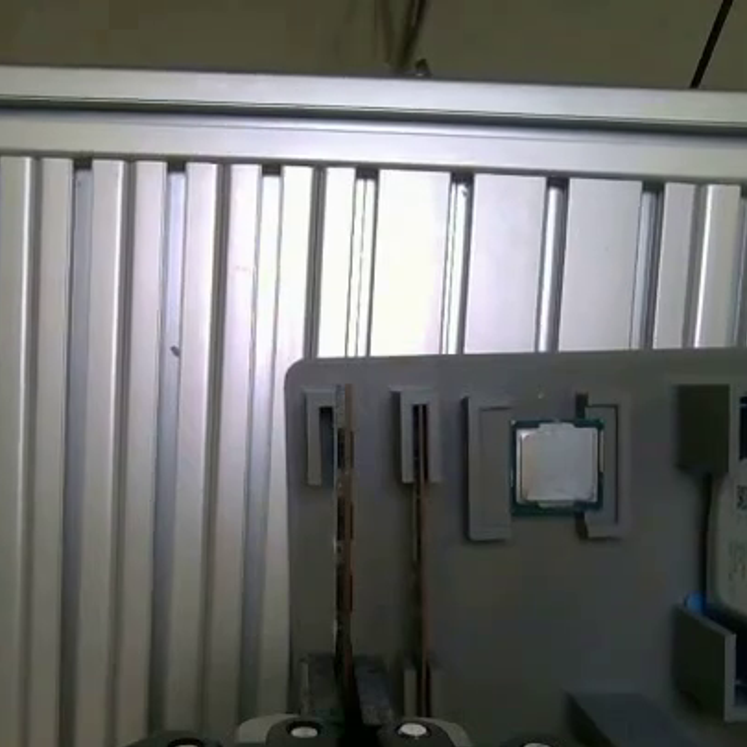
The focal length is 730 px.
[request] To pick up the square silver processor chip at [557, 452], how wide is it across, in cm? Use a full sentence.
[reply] The physical width of the square silver processor chip at [557, 452] comes out to 3.3 cm.
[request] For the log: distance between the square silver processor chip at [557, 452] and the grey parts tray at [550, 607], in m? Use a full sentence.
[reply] The straight-line distance between the square silver processor chip at [557, 452] and the grey parts tray at [550, 607] is 0.066 m.
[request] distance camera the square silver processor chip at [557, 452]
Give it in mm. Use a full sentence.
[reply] The square silver processor chip at [557, 452] is at a depth of 285 mm.
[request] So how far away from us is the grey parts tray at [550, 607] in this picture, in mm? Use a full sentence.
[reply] The estimated depth of the grey parts tray at [550, 607] from the camera is 300 mm.
